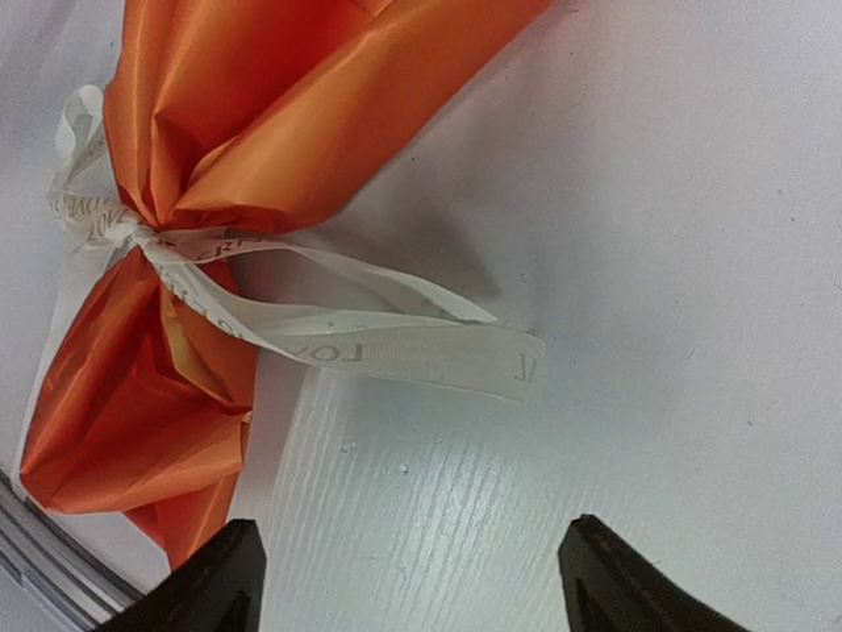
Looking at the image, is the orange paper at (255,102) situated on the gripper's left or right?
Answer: Left
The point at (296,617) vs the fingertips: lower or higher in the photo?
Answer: Lower
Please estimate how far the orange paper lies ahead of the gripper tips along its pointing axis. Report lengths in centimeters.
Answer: 9.5 cm
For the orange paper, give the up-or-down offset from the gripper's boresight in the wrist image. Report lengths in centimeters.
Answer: Up: 9.2 cm
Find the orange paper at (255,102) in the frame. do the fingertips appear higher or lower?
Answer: Lower
